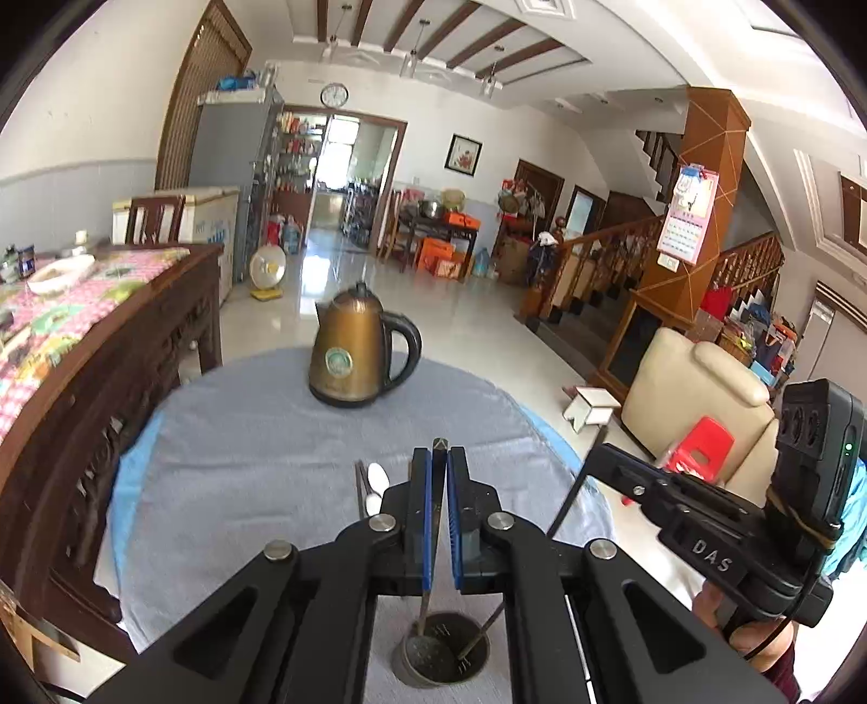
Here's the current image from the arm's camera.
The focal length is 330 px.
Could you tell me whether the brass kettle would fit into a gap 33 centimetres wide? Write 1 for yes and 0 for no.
1
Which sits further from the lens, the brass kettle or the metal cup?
the brass kettle
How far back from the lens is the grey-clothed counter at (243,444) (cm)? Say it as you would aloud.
forty-eight centimetres
